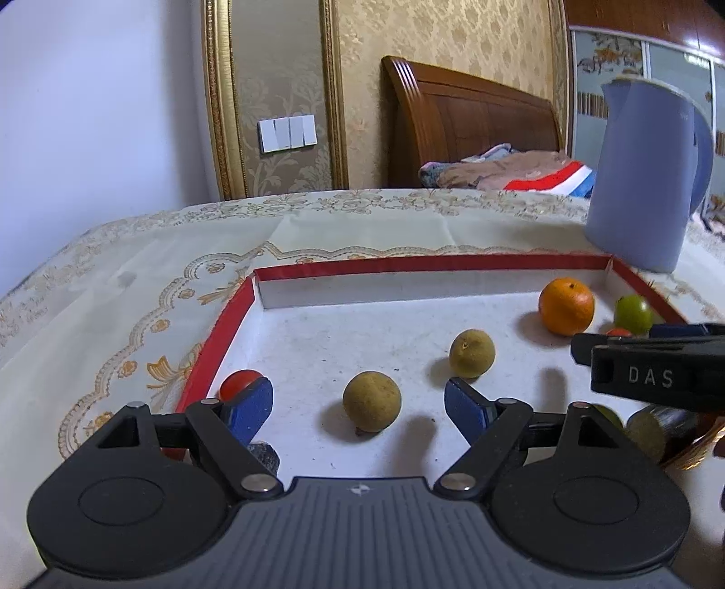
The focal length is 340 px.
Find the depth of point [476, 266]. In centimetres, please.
25.0 cm
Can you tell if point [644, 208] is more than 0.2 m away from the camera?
Yes
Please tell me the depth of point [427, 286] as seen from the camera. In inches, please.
10.0 in
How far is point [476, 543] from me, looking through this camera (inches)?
1.7 in
